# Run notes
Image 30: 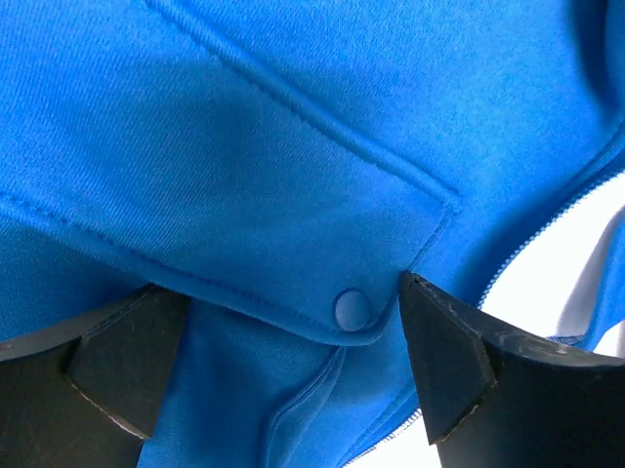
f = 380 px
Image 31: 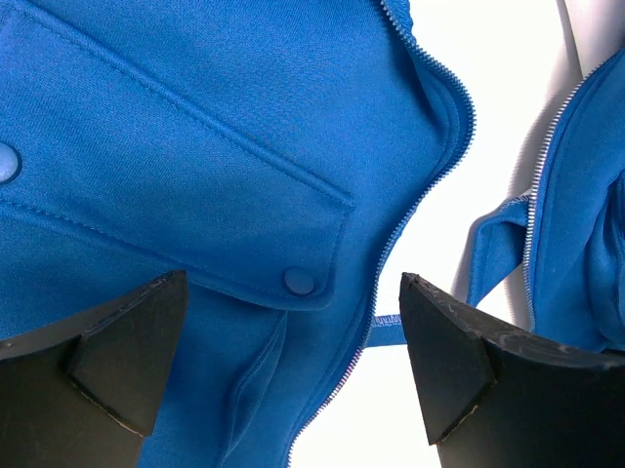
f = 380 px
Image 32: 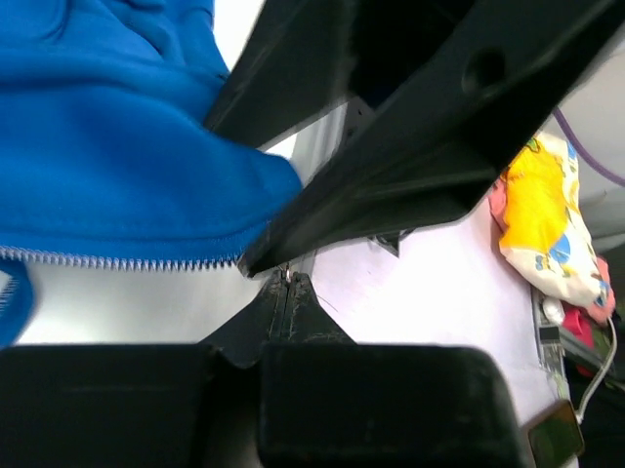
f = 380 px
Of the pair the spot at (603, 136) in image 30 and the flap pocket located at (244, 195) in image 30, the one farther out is the spot at (603, 136) in image 30.
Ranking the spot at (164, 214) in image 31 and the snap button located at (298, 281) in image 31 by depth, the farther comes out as the snap button located at (298, 281) in image 31.
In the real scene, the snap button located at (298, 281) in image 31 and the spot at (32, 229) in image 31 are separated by 11.3 centimetres, point to point.
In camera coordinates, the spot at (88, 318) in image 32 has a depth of 24.6 centimetres.
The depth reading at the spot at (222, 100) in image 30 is 10.4 centimetres.
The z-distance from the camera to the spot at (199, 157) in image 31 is 15.5 centimetres.
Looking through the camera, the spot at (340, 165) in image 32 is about 9.6 centimetres away.
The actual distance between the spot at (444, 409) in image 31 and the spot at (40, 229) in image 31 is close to 14.3 centimetres.
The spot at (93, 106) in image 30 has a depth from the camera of 9.5 centimetres.
